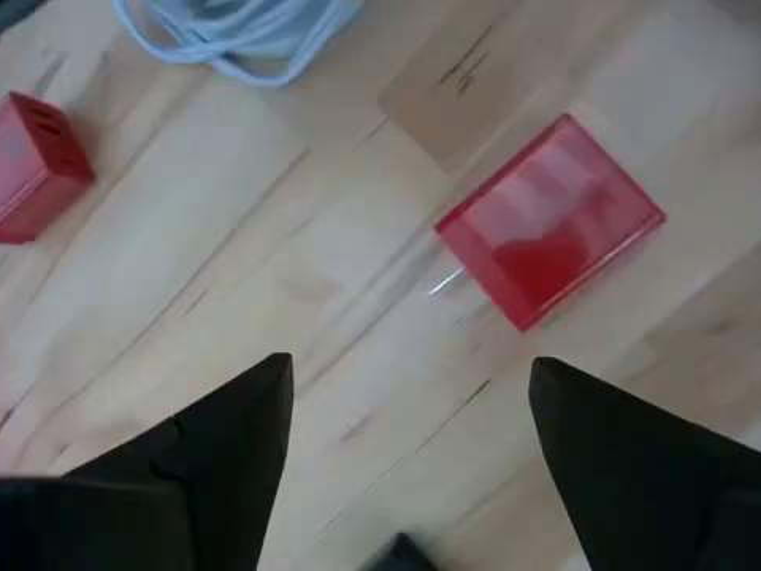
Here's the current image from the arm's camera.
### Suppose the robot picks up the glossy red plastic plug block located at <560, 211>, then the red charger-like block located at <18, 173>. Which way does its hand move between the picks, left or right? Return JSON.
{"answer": "left"}

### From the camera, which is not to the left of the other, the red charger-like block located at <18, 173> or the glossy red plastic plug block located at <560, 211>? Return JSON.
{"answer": "the glossy red plastic plug block"}

